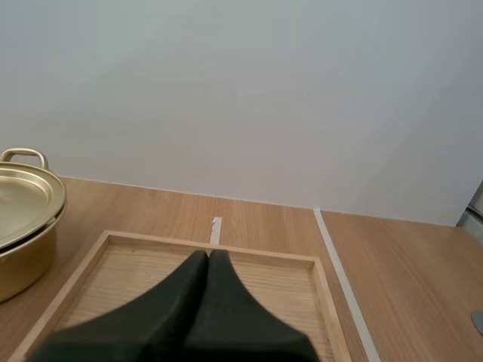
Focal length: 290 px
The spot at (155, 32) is 23.7 centimetres above the tabletop.
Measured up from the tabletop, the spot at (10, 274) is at 3.6 centimetres.
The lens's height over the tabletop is 25.6 centimetres.
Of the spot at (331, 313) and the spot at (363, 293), the spot at (363, 293) is lower.
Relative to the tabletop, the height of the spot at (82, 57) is 19.3 centimetres.
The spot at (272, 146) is 10.3 centimetres above the tabletop.
